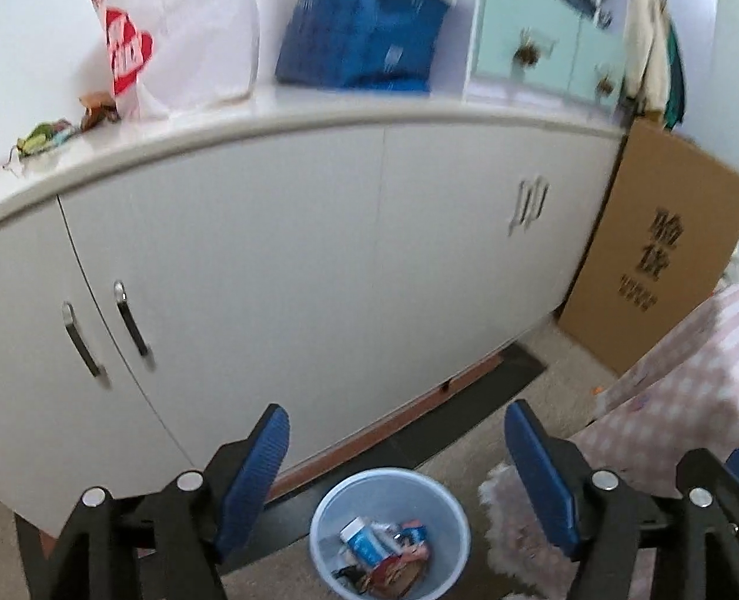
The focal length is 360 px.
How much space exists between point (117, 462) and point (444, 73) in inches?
35.33

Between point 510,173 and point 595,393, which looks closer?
point 510,173

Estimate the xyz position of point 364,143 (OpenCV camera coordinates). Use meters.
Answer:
(-0.009, -0.188, 0.408)

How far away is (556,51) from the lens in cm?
60.4

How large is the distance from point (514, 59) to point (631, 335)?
0.949 metres

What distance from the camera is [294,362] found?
0.558 meters

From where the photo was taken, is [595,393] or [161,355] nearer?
[161,355]

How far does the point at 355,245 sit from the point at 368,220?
3.9 centimetres

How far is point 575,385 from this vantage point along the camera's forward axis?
103.2cm

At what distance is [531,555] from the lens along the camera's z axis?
0.382 metres

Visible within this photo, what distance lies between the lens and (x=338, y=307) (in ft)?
1.793

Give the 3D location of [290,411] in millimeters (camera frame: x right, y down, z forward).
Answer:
(-144, 199, 621)

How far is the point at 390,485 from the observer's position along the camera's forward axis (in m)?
0.571

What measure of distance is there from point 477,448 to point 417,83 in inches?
34.10

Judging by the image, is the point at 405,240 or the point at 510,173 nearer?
the point at 405,240

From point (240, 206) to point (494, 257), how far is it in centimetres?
55.1

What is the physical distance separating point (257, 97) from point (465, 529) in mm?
733

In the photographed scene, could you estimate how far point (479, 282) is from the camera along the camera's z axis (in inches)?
30.01

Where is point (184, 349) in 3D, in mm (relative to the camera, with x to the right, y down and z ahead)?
(-238, 61, 417)

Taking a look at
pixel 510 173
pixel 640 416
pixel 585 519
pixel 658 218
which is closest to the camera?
pixel 585 519

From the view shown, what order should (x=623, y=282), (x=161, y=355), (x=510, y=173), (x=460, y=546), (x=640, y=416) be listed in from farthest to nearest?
(x=623, y=282)
(x=510, y=173)
(x=460, y=546)
(x=161, y=355)
(x=640, y=416)

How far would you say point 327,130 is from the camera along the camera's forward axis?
37.1cm

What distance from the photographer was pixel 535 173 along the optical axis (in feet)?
2.140
